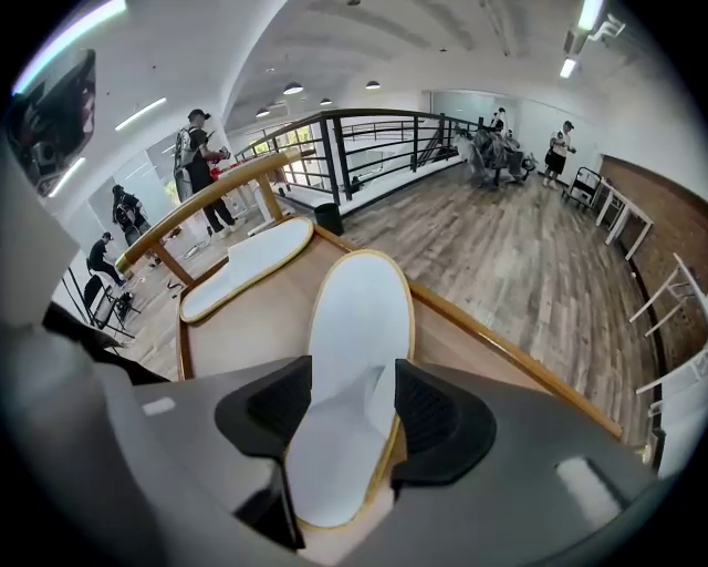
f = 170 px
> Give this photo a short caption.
Gripper over a white shoe insole
> Can you tell me whether pixel (x=471, y=308) or the wooden tray near (x=498, y=349) is closer to the camera? Use a full sentence.
Of the two, pixel (x=471, y=308) and the wooden tray near (x=498, y=349), the one nearest the camera is the wooden tray near (x=498, y=349).
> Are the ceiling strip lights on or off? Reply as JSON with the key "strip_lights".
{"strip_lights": "on"}
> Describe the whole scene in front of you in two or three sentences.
Two white, sole-shaped pieces with tan edges lie on a light brown surface with a wooden rim, and one of them is between your black gripper fingers. Beyond is a bright room with a wood-look floor, a black railing and white walls. Several people in dark clothes are around the room, and there are white tables or stools along a brick-patterned wall on the right.
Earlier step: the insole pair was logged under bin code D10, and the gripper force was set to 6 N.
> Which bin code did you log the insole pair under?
The insole pair was logged under bin code D10.
